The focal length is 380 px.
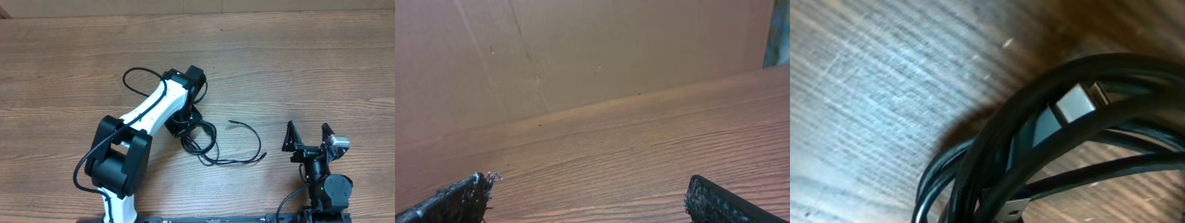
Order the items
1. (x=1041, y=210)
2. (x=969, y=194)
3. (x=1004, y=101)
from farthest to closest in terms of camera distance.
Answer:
(x=1041, y=210), (x=1004, y=101), (x=969, y=194)

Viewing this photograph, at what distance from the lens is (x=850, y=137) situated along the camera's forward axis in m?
0.132

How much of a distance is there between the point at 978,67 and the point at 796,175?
89mm

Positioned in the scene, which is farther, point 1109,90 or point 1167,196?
point 1167,196

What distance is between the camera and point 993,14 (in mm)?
103

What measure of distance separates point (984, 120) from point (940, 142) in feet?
0.060

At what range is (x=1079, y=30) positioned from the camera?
0.339 ft

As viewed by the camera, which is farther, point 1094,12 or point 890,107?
point 890,107

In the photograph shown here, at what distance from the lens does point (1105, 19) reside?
0.101m

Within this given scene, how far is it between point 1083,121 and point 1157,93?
0.022m

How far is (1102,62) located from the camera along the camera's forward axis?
0.335 feet

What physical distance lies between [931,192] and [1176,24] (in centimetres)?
9.1

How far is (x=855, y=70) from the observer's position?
117 mm

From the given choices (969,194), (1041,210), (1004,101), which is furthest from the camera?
(1041,210)

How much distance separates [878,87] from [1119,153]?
7.9 cm

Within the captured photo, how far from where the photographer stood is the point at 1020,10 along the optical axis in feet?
0.333

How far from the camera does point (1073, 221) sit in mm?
146

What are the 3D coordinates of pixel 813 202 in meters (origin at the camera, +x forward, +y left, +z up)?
(0.154, 0.072, -0.038)

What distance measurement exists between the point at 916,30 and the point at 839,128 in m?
0.048

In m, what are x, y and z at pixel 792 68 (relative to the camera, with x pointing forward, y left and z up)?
(0.118, 0.062, 0.014)

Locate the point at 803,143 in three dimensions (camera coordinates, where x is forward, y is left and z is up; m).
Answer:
(0.136, 0.067, -0.012)

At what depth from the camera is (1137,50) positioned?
105mm

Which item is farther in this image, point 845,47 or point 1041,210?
point 1041,210
